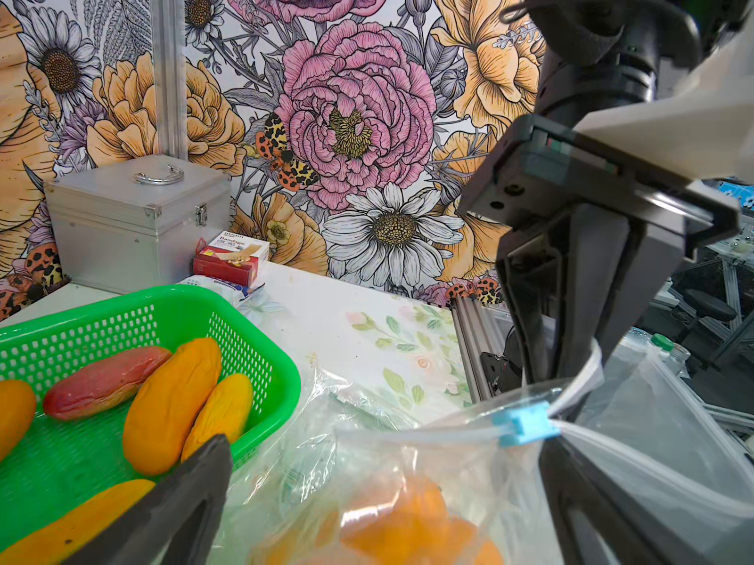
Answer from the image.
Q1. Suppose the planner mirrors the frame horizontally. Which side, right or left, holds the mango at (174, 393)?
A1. right

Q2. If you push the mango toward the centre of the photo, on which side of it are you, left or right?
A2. left

